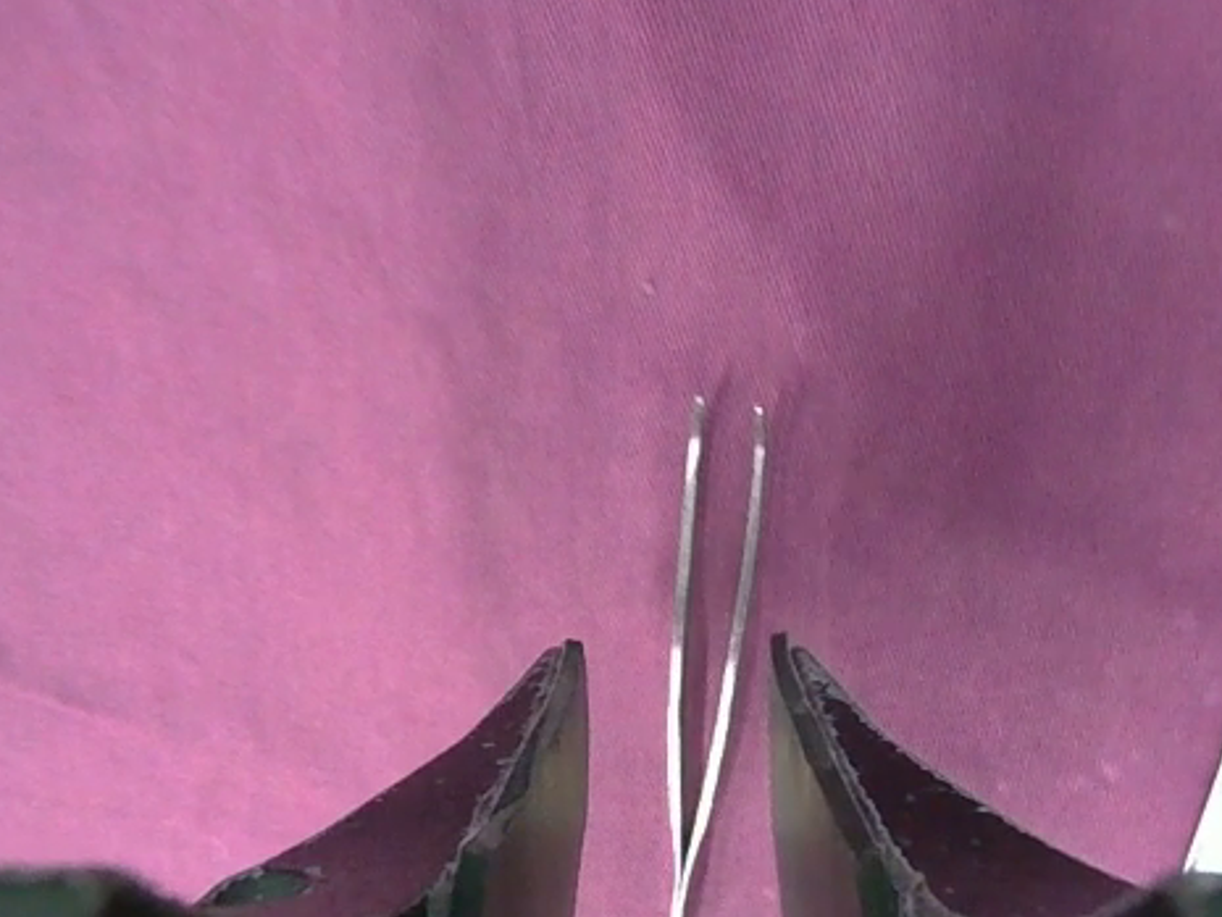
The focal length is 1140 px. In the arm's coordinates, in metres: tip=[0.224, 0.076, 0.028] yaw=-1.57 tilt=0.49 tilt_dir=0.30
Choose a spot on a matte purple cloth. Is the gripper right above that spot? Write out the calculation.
Matte purple cloth: at (187, 256)
Where the gripper would land: (698, 601)
Offset right in the image ≈ -0.072 m
Offset up in the image ≈ 0.048 m
Image right, in the arm's axes = (cos(yaw), sin(yaw)) = (cos(-1.57), sin(-1.57)) = (0.001, -1.000)
Image up, in the arm's axes = (-sin(yaw), cos(yaw)) = (1.000, 0.001)
Move = offset right · image right + offset up · image up = -0.072 · (0.001, -1.000) + 0.048 · (1.000, 0.001) = (0.048, 0.072) m
Goal = tip + move = (0.224, 0.076) + (0.048, 0.072) = (0.272, 0.148) m
Length of the move = √(0.048² + 0.072²) = 0.087 m
Lined up (within 0.02 m)? 0.087 ≥ 0.02, so no
